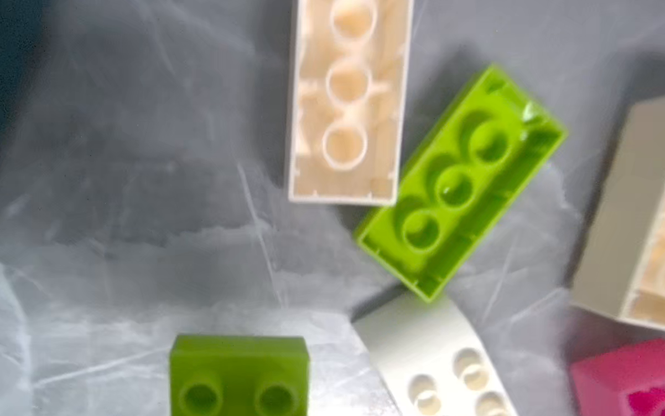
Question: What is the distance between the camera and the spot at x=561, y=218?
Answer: 6 inches

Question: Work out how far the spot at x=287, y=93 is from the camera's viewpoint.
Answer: 5 inches

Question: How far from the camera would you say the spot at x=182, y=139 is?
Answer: 5 inches

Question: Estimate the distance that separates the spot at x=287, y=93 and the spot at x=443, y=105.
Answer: 2 inches

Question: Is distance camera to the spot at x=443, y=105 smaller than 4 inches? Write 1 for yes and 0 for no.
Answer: 0

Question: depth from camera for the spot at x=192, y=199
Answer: 5 inches

